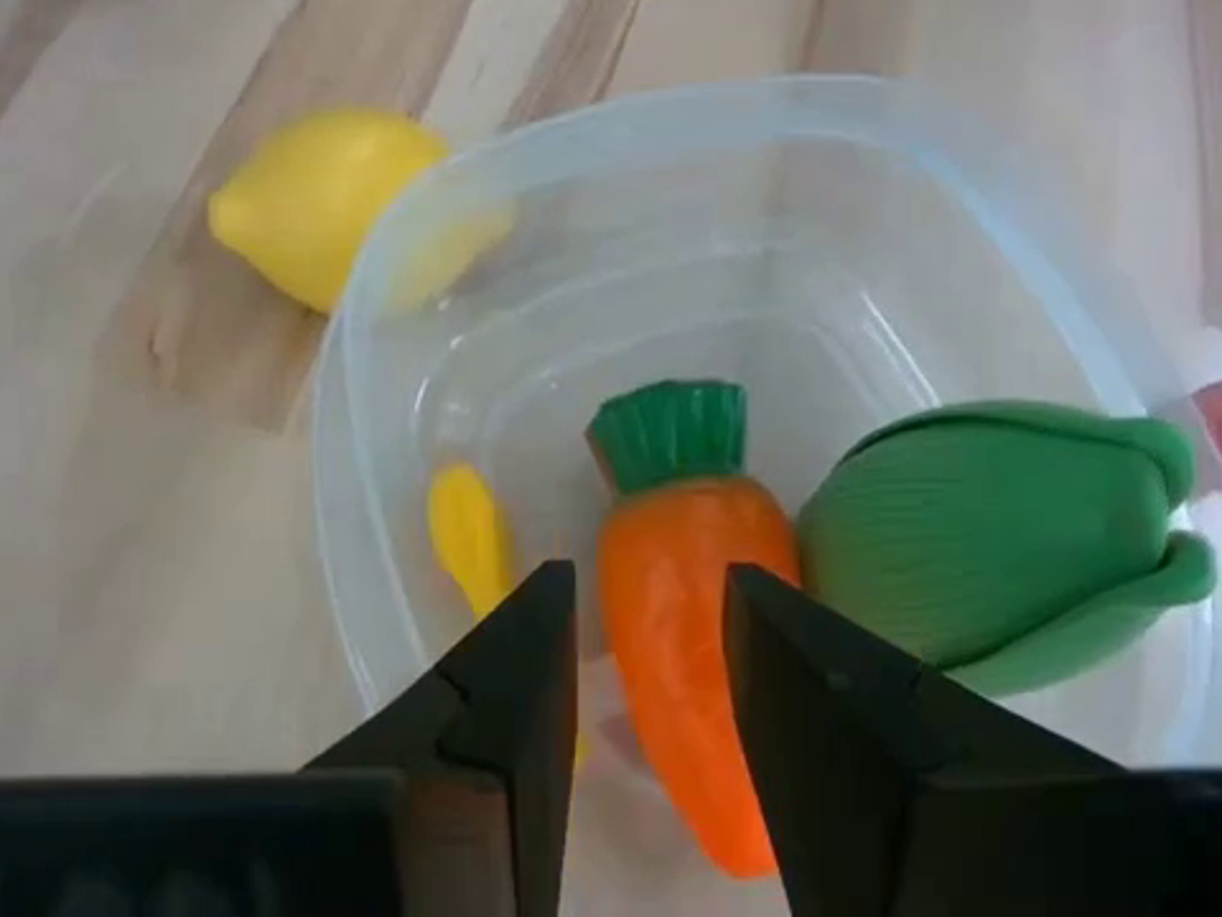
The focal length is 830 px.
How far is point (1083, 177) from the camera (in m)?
0.267
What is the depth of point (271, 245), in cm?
16.4
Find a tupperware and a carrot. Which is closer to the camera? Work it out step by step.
Tupperware: pixel (803, 332), depth ≈ 22.0 cm
Carrot: pixel (688, 635), depth ≈ 15.2 cm
Comparison: 15.2 < 22.0
Closer to the camera: carrot
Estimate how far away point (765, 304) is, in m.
0.219
